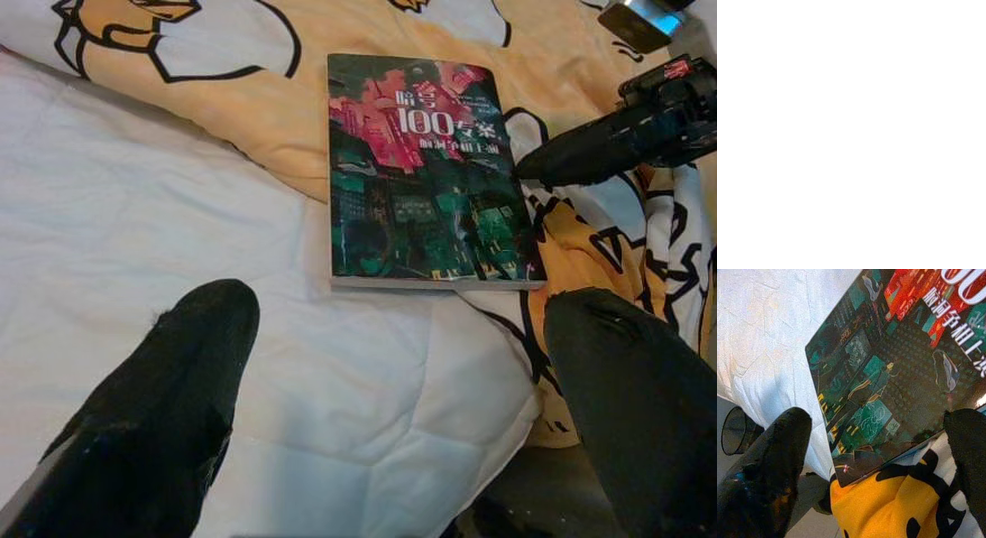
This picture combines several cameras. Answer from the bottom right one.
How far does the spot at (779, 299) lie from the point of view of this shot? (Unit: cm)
Roughly 33.1 centimetres
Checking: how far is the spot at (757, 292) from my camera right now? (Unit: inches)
Roughly 15.2 inches
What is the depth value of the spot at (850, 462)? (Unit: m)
Roughly 0.165 metres
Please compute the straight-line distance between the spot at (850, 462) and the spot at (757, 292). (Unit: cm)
Roughly 35.8 centimetres
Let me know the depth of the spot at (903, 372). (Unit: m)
Roughly 0.134 metres
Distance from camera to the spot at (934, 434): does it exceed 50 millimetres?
Yes
